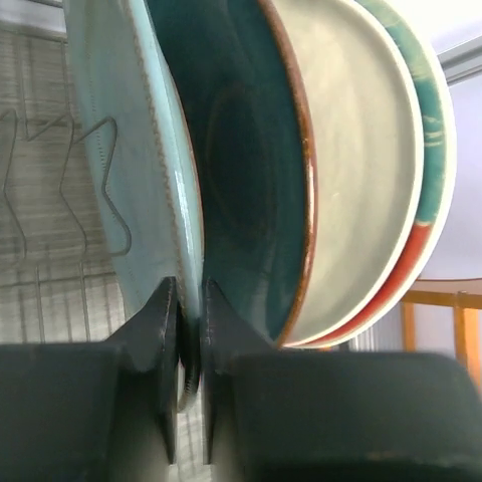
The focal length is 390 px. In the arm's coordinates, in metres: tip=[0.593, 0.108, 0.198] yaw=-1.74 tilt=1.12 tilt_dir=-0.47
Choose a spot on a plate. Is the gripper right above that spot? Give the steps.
Plate: at (439, 123)
Going straight down, the gripper lands at: (75, 294)
Gap right in the image ≈ 0.089 m
Gap up in the image ≈ 0.068 m
Image right, in the arm's axes = (cos(yaw), sin(yaw)) = (cos(-1.74), sin(-1.74)) = (-0.168, -0.986)
Image up, in the arm's axes = (-sin(yaw), cos(yaw)) = (0.986, -0.168)
Move = gap right × image right + gap up × image up = 0.089 × (-0.168, -0.986) + 0.068 × (0.986, -0.168) = (0.052, -0.099) m
Target = tip + move = (0.593, 0.108) + (0.052, -0.099) = (0.645, 0.009) m
Length of the move = √(0.052² + (-0.099)²) = 0.112 m
Lined up (within 0.02 m)? 0.112 ≥ 0.02, so no
